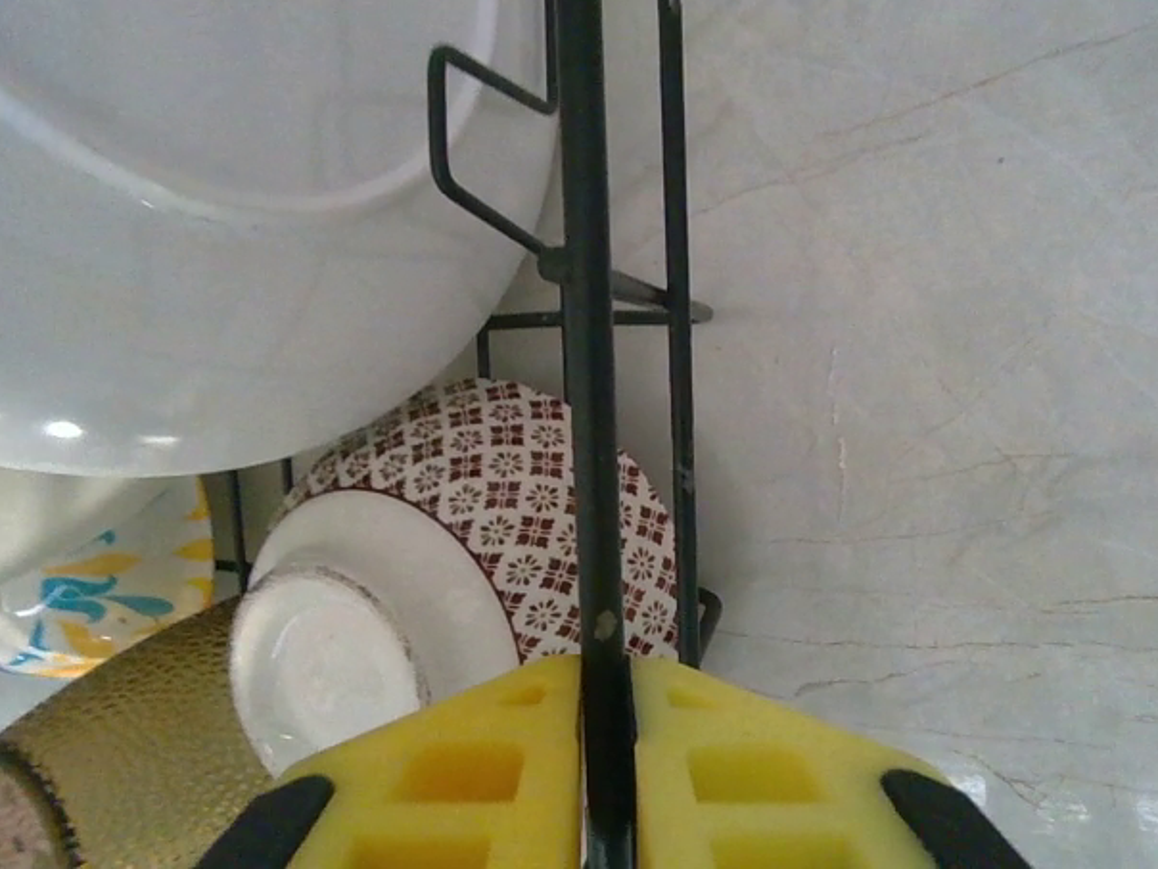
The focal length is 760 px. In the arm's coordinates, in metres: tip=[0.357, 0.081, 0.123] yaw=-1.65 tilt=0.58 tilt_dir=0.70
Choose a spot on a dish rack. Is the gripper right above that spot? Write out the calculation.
Dish rack: at (579, 179)
Where the gripper would land: (784, 523)
Offset right in the image ≈ 0.009 m (as if seen from straight overhead; perspective puts the point's pixel left of the landing spot)
Offset up in the image ≈ 0.057 m
Image right, in the arm's axes = (cos(yaw), sin(yaw)) = (cos(-1.65), sin(-1.65)) = (-0.079, -0.997)
Image up, in the arm's axes = (-sin(yaw), cos(yaw)) = (0.997, -0.079)
Move = offset right × image right + offset up × image up = 0.009 × (-0.079, -0.997) + 0.057 × (0.997, -0.079) = (0.056, -0.013) m
Goal = tip + move = (0.357, 0.081) + (0.056, -0.013) = (0.413, 0.068) m
Length of the move = √(0.056² + (-0.013)²) = 0.057 m
Lined up (within 0.02 m)? 0.057 ≥ 0.02, so no
